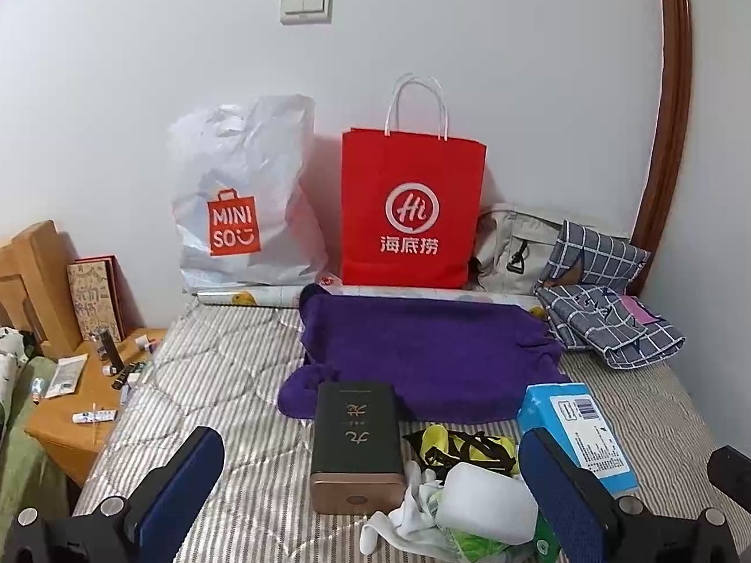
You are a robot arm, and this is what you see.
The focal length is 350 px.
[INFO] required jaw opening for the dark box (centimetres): 7.7
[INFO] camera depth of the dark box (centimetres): 29.8
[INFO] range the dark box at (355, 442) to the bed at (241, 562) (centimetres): 15.7
